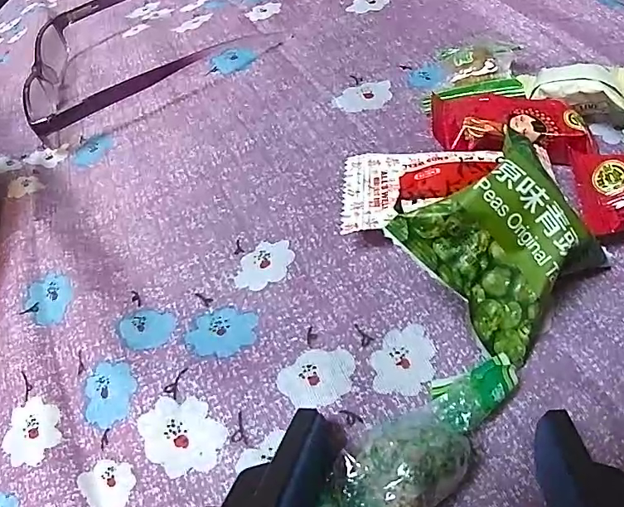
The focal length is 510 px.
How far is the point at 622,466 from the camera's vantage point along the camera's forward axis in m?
0.10

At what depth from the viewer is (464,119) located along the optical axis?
0.17 meters

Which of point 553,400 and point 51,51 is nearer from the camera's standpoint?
point 553,400

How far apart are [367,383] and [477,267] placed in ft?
0.14

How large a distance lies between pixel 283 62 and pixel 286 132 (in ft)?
0.20

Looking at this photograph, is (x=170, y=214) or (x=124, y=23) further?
(x=124, y=23)

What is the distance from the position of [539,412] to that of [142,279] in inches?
5.30

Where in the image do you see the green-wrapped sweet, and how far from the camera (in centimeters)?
(403,478), 9.9 centimeters

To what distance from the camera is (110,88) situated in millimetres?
266

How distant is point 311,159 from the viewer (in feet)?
0.64

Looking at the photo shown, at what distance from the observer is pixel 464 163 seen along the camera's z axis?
164 millimetres

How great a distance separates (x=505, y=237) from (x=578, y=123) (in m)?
0.07

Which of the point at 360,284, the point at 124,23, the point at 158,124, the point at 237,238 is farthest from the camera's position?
the point at 124,23

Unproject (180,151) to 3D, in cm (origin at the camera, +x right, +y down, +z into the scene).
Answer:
(-5.9, -4.4, 21.5)

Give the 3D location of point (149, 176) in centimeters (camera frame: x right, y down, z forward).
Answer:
(-7.0, -3.3, 20.8)

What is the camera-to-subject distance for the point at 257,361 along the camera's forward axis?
144 millimetres

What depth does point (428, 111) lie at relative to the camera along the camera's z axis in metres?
0.20

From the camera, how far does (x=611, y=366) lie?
0.396 feet
